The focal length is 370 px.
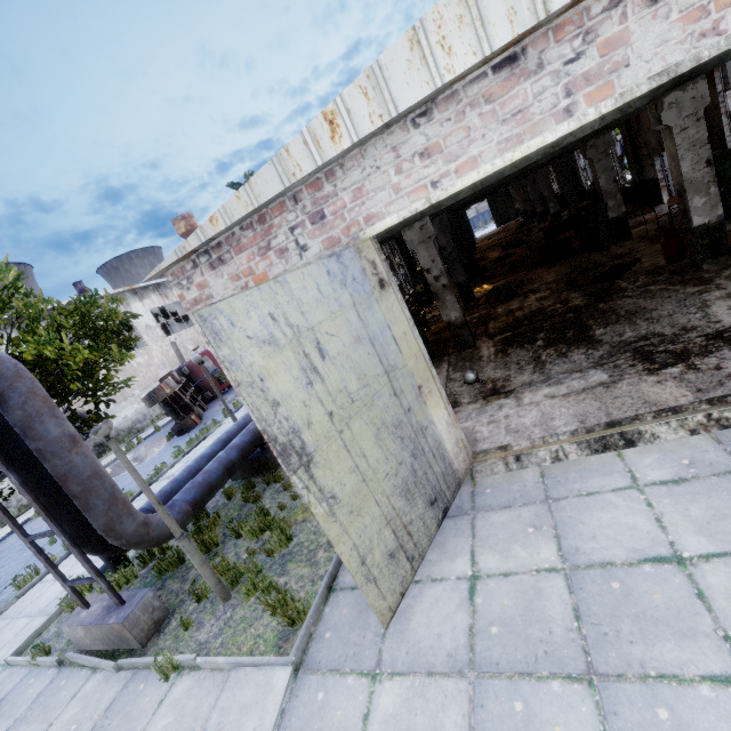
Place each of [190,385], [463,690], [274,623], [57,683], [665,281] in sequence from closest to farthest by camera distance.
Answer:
1. [463,690]
2. [274,623]
3. [57,683]
4. [665,281]
5. [190,385]

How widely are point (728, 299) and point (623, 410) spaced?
387cm

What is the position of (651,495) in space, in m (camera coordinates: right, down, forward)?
(3.25, 1.47, 4.16)

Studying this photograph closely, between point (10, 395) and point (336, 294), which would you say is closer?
point (336, 294)

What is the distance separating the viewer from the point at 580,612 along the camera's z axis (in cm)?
341

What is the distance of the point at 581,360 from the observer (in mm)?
7355

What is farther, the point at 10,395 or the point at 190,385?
the point at 190,385

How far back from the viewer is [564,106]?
395cm

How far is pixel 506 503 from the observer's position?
501cm

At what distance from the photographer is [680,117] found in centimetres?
771

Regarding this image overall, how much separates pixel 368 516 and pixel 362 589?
714 millimetres

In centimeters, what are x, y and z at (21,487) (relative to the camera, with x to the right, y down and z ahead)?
(-494, 174, 524)

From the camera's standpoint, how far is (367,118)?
4.27 meters

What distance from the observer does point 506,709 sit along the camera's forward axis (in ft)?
9.89

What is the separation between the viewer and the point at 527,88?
3.97m

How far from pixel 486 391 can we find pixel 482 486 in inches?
115

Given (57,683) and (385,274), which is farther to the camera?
(57,683)

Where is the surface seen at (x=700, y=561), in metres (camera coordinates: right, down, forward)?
(3.07, 1.79, 3.35)

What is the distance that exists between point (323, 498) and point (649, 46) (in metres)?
5.52

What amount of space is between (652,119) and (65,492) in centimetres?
1401

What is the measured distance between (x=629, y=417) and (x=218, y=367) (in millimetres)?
23602

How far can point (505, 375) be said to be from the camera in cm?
829

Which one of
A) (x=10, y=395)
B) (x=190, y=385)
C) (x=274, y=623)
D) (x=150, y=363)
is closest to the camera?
(x=274, y=623)
